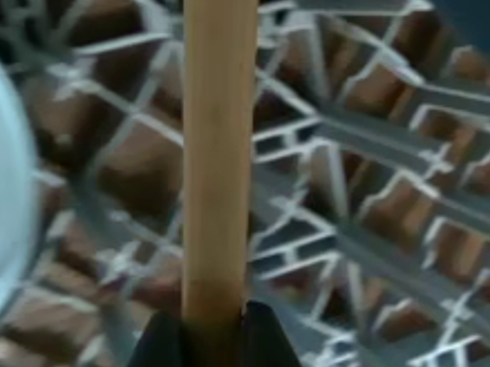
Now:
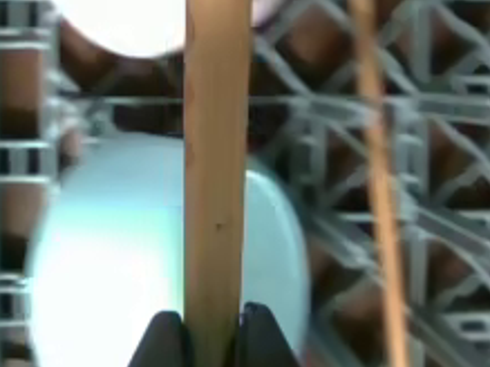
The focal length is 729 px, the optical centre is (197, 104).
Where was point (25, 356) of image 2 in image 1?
out of view
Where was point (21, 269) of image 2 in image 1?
out of view
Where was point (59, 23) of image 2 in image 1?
out of view
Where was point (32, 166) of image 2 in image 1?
out of view
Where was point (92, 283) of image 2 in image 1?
out of view
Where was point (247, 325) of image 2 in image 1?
on the gripper
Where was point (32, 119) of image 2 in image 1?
out of view
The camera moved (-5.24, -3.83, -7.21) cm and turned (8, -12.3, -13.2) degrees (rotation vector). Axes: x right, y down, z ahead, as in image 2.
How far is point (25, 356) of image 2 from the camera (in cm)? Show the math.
Same point in image 1: out of view, so can't triangulate
Depth ~ 34.6 cm
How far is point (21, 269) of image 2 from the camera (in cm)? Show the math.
Same point in image 1: out of view, so can't triangulate
Depth ~ 34.6 cm
